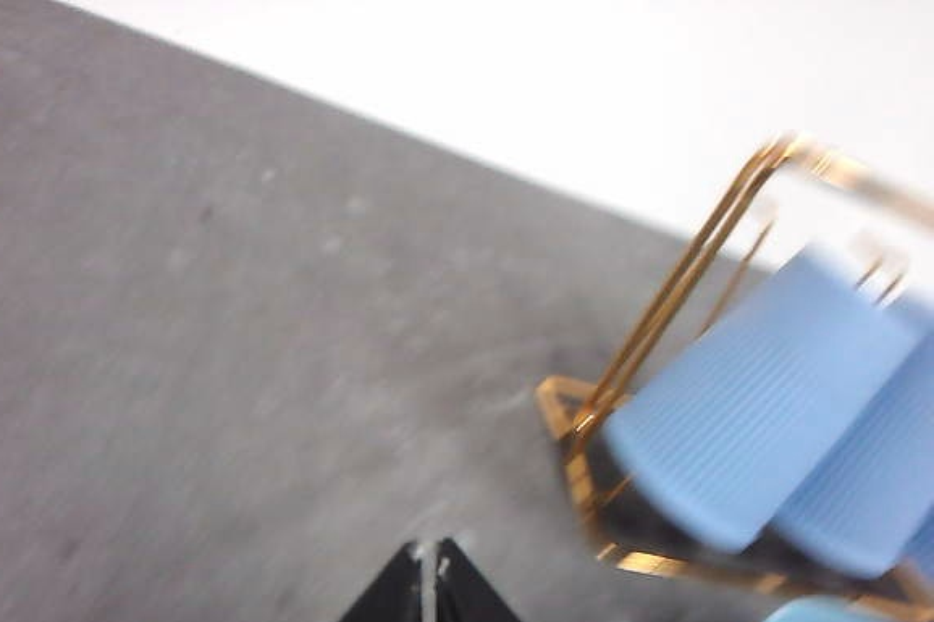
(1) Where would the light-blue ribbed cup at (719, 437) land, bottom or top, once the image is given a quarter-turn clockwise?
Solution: bottom
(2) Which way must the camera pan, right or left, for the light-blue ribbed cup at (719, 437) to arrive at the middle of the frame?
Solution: right
